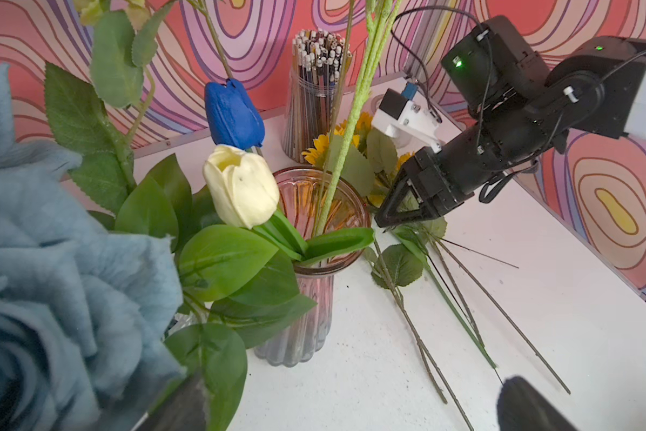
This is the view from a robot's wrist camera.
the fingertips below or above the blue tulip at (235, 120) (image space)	below
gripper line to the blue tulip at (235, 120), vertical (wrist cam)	24 millimeters up
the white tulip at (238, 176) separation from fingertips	109 millimeters
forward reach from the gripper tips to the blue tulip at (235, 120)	152 millimeters
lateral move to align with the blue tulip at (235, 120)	70 millimeters left
